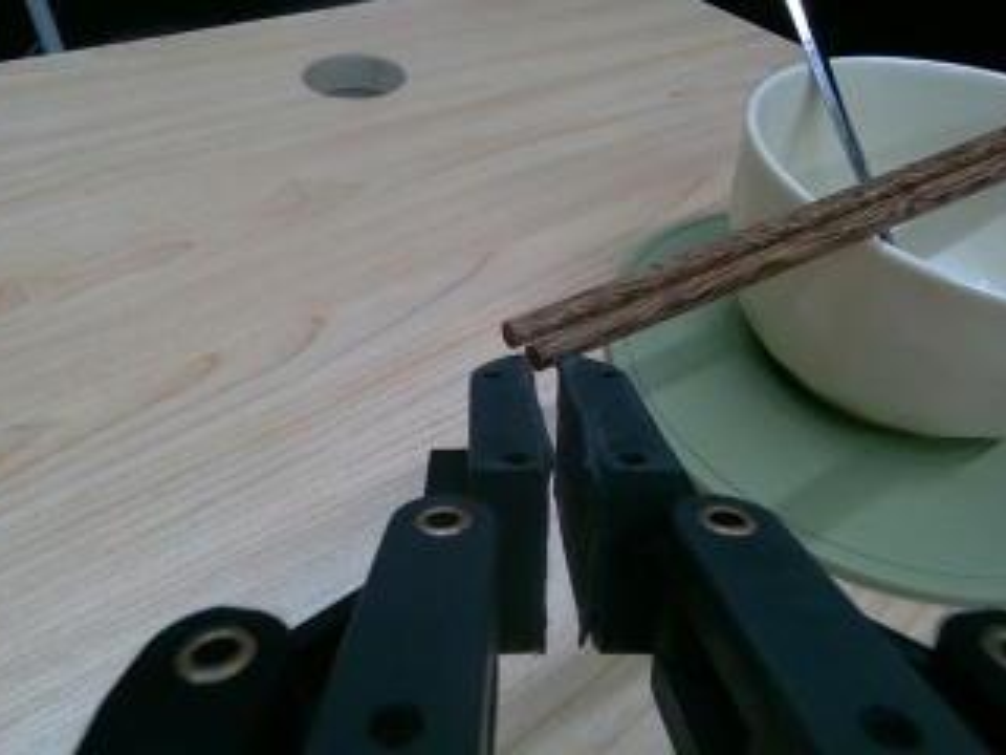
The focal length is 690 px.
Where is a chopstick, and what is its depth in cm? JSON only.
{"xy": [834, 212], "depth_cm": 12.9}
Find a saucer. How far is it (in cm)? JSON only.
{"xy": [991, 523], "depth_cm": 17.2}
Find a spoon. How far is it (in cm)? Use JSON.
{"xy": [818, 64], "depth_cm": 19.6}
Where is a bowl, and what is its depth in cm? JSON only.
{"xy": [957, 331], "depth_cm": 13.8}
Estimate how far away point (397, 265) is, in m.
0.235
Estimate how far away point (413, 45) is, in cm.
36.0
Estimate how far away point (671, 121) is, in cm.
32.0
